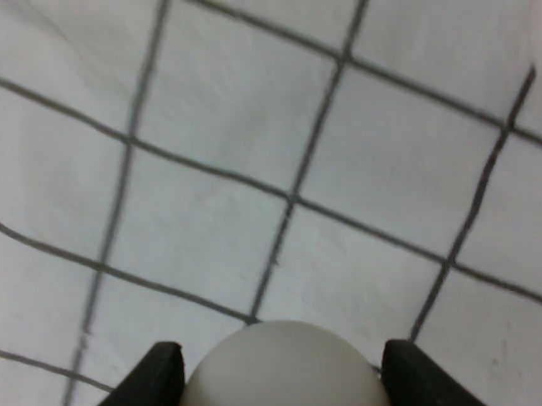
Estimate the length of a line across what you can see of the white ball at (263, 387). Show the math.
Real size ≈ 3.7 cm
Endpoints: (185, 387), (382, 387)
Size in the image = 382 − 185 = 197 px
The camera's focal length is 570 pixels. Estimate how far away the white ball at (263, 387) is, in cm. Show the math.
Distance = focal length × real size ÷ size in the image = 570 × 3.7 ÷ 197 = 10.7 cm
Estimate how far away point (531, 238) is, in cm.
16.4
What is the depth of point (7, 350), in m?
0.187
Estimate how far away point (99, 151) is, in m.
0.164
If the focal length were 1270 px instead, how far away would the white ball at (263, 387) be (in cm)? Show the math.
Distance = focal length × real size ÷ size in the image = 1270 × 3.7 ÷ 197 = 23.9 cm
